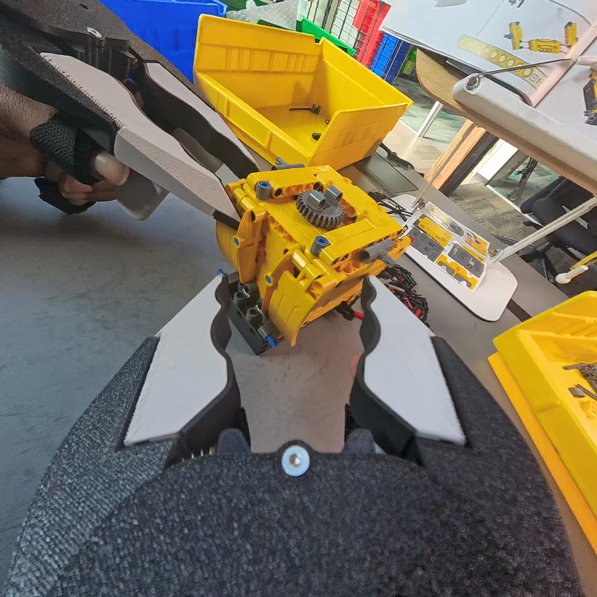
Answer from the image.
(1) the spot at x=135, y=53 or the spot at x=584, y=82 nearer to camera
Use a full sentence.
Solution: Of the spot at x=135, y=53 and the spot at x=584, y=82, the lower depth value goes to the spot at x=135, y=53.
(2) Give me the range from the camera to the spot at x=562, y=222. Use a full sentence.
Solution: By my estimate, the spot at x=562, y=222 is 28.0 centimeters from the camera.
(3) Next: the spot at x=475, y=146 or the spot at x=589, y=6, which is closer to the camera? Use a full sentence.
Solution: Of the spot at x=589, y=6 and the spot at x=475, y=146, the one nearer the lens is the spot at x=589, y=6.
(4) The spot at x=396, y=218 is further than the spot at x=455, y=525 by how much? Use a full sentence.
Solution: The spot at x=396, y=218 is farther from the camera than the spot at x=455, y=525 by 33.7 centimeters.
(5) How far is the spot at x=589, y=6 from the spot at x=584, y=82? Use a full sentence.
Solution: In the real scene, the spot at x=589, y=6 and the spot at x=584, y=82 are separated by 5.0 centimeters, point to point.
